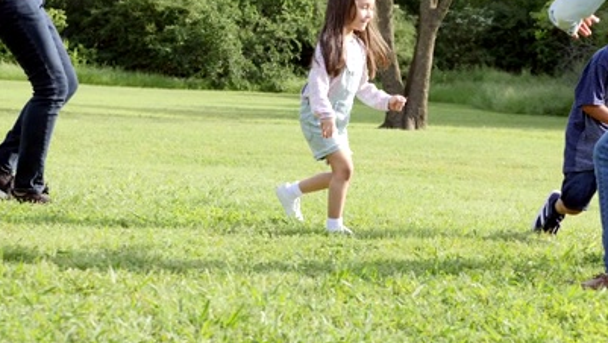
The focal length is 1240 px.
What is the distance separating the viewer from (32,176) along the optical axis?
24.9 feet

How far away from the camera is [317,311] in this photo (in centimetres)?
471

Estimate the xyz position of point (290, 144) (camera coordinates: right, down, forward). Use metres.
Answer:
(-0.20, -0.39, 18.30)

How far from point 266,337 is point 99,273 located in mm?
1151

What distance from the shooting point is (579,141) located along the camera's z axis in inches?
294

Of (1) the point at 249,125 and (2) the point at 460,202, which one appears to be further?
(1) the point at 249,125

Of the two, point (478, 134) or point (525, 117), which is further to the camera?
point (525, 117)

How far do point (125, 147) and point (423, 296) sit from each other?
1084 centimetres

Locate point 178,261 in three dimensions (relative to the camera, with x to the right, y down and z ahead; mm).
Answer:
(-573, 411, 5654)

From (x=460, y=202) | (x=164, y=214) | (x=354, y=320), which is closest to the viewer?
(x=354, y=320)

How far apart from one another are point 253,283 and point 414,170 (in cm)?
983

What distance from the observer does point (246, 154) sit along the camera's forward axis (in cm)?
1597

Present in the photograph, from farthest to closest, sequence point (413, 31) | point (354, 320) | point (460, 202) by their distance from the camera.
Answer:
point (413, 31) → point (460, 202) → point (354, 320)

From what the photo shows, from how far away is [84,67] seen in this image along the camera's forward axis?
47.7m

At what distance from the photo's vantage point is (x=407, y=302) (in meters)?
4.98

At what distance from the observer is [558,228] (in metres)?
7.76

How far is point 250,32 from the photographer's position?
49.7 m

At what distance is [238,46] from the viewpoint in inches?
1933

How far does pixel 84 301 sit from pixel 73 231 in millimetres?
1887

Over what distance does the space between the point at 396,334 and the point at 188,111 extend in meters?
23.8

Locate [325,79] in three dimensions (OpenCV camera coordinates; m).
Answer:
(0.13, -0.54, 7.34)

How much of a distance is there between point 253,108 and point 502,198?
68.9ft

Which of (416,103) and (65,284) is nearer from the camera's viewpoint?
(65,284)
